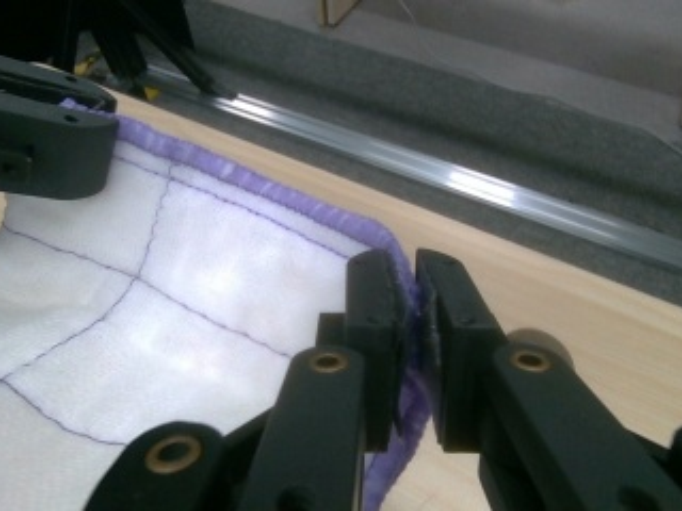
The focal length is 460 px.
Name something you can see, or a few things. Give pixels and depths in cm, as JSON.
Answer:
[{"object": "cloth", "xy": [118, 320], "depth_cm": 11.2}, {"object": "metal floor rail", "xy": [544, 207], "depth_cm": 113.6}]

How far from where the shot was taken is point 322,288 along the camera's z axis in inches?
4.09

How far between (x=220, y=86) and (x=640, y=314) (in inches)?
52.33

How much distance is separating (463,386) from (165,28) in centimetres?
144.4

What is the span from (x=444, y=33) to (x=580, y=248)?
2.974 feet

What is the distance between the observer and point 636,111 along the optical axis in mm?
1331

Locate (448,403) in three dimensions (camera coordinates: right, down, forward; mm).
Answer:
(18, 24, 75)

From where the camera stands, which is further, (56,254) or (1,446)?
(56,254)

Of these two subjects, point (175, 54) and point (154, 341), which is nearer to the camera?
point (154, 341)

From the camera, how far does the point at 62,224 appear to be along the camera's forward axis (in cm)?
12.1

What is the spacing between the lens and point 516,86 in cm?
140.1

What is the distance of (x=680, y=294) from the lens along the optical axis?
3.307 feet

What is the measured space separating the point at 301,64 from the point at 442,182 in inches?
25.28

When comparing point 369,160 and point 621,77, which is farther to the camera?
point 621,77

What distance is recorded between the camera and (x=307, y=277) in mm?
106

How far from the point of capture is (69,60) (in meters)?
1.262

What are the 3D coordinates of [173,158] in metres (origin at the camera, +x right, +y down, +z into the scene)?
(-0.042, -0.024, 0.117)

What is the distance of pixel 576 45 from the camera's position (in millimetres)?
1510
